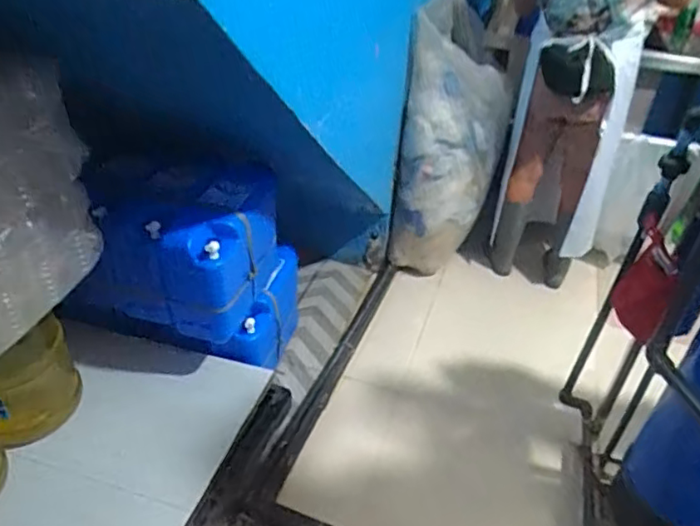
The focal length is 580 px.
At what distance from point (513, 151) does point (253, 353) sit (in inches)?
49.50

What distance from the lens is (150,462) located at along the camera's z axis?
1.515m

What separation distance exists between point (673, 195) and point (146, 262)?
130.6cm

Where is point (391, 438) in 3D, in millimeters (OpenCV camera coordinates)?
(126, 536, 1785)

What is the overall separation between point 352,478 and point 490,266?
49.33 inches

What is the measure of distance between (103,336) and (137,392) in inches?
7.62

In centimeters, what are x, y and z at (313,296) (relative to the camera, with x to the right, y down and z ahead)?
(-15.5, 14.1, 243.8)

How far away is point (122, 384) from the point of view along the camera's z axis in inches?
66.93

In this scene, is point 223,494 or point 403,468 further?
point 403,468

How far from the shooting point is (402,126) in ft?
7.295

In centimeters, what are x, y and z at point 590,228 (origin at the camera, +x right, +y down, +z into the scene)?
(98.7, -14.1, 239.1)

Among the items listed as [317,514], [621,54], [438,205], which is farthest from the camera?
[438,205]

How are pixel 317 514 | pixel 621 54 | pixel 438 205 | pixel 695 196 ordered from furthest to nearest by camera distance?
1. pixel 438 205
2. pixel 621 54
3. pixel 317 514
4. pixel 695 196

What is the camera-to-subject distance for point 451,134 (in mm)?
2133

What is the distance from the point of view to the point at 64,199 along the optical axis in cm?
115.0

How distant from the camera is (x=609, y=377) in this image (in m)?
1.732

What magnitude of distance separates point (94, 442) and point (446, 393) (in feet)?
3.695

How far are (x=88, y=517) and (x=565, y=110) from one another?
6.350 ft

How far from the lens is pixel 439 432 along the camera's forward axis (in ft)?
6.075

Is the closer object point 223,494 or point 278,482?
point 223,494

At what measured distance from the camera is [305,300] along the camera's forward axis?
243.7cm

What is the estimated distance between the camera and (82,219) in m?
1.252

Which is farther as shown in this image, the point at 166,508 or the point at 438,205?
the point at 438,205
